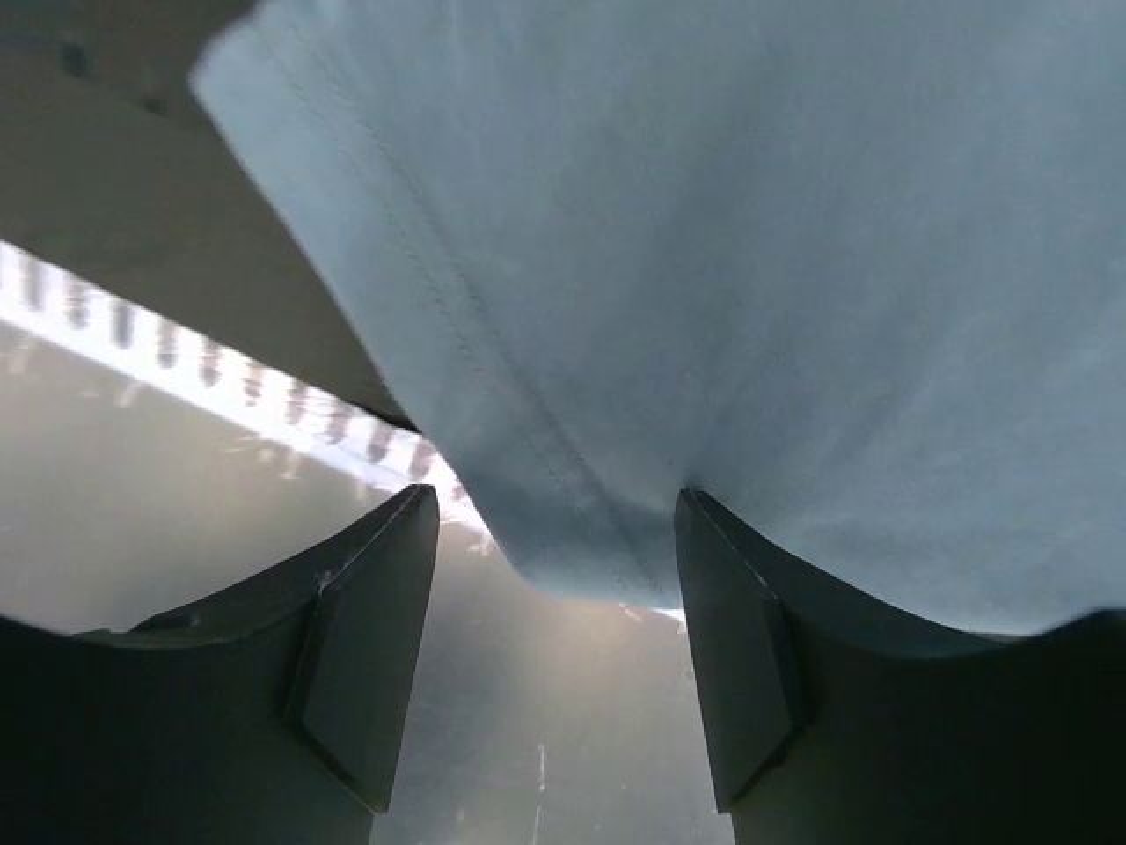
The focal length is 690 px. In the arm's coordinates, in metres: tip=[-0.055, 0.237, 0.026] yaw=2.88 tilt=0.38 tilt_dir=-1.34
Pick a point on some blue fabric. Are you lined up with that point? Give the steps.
Blue fabric: at (783, 256)
Going straight down, the gripper lands at: (558, 488)
Error right in the image ≈ 0.042 m
Error up in the image ≈ 0.053 m
Image right, in the arm's axes = (cos(yaw), sin(yaw)) = (cos(2.88), sin(2.88)) = (-0.966, 0.259)
Image up, in the arm's axes = (-sin(yaw), cos(yaw)) = (-0.259, -0.966)
Move = error right × image right + error up × image up = 0.042 × (-0.966, 0.259) + 0.053 × (-0.259, -0.966) = (-0.054, -0.040) m
Goal = tip + move = (-0.055, 0.237) + (-0.054, -0.040) = (-0.109, 0.197) m
Length of the move = √((-0.054)² + (-0.040)²) = 0.067 m
Lined up (within 0.02 m)? 0.067 ≥ 0.02, so no
